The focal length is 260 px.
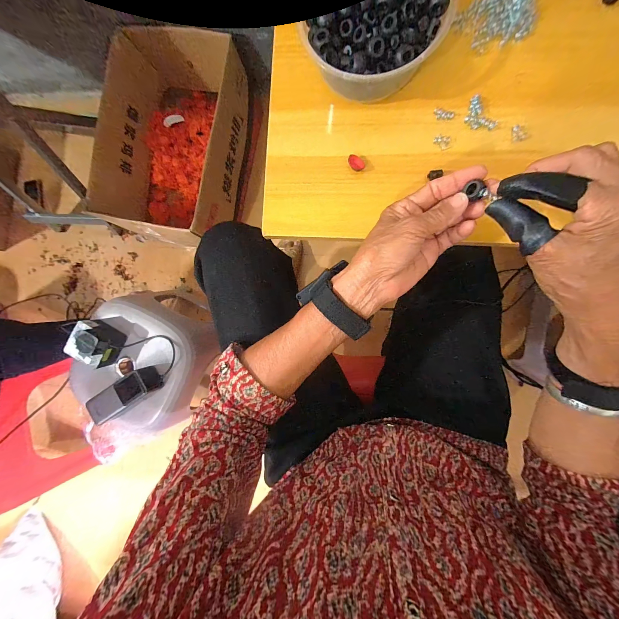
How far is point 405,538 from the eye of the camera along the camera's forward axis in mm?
210

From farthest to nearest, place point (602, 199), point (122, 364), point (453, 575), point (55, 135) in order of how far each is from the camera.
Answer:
point (55, 135) → point (122, 364) → point (453, 575) → point (602, 199)

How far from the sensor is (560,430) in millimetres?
255

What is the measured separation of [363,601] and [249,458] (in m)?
0.166

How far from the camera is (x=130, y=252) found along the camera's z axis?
0.901 metres

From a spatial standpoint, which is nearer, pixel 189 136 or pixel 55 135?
pixel 189 136

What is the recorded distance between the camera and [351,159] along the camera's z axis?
0.950 feet

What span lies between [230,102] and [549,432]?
89.0cm

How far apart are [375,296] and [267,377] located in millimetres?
139

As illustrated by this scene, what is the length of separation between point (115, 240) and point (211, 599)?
3.428 feet

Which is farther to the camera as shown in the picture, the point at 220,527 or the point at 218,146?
the point at 218,146

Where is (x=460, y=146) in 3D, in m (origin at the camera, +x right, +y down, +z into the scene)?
(0.165, -0.178, 0.284)

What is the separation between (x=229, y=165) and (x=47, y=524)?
4.617 ft

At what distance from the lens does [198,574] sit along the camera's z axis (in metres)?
0.178

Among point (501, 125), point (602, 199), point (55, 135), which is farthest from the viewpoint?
point (55, 135)

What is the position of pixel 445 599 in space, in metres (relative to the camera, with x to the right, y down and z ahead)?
(0.090, 0.192, 0.172)

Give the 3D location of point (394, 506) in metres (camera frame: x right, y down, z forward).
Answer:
(0.078, 0.181, 0.239)

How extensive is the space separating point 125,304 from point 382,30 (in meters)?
0.604

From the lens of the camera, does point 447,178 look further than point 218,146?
No

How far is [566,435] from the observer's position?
0.252 meters

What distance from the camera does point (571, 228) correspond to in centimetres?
18.0

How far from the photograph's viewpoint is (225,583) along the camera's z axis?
0.181 m

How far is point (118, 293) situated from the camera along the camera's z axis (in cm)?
89.1
